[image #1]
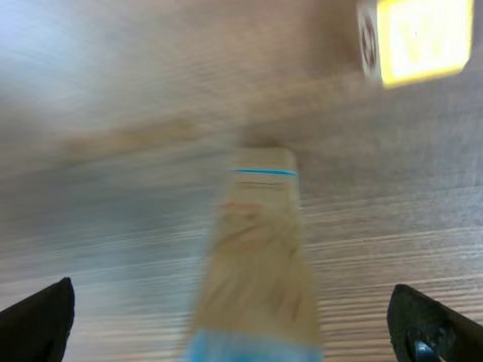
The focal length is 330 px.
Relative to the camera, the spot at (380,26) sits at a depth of 4.5 inches.
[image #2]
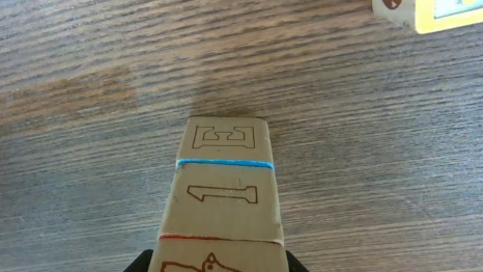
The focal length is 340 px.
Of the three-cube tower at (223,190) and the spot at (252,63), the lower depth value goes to the three-cube tower at (223,190).
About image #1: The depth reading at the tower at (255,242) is 3.8 inches.
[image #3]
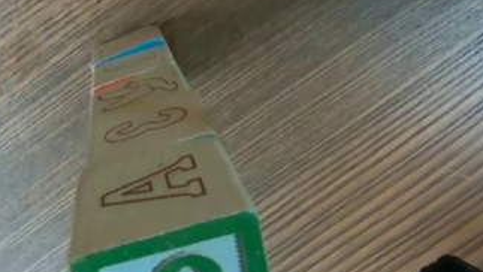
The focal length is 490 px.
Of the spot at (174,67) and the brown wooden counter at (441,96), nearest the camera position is the spot at (174,67).
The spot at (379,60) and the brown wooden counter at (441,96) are 1.7 inches apart.
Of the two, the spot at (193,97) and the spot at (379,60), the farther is the spot at (379,60).
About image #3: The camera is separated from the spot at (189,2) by 8.3 inches.
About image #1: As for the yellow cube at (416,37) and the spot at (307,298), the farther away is the yellow cube at (416,37).
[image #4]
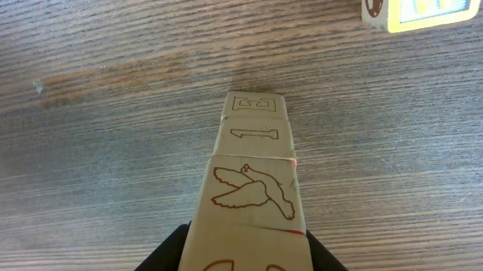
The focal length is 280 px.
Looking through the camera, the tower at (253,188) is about 3.2 inches away.
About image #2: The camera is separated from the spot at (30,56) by 4.6 inches.
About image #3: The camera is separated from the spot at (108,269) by 2.9 inches.
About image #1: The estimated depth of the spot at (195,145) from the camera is 6.8 inches.
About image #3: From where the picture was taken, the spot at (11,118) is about 8.2 inches away.
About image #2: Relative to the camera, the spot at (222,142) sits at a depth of 4.4 inches.
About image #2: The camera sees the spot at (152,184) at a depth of 5.7 inches.
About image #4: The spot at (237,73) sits 5.6 inches from the camera.
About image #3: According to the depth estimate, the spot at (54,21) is 7.8 inches from the camera.
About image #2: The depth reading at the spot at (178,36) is 4.5 inches.
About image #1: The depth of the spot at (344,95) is 6.1 inches.
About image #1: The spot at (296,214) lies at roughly 4.4 inches from the camera.
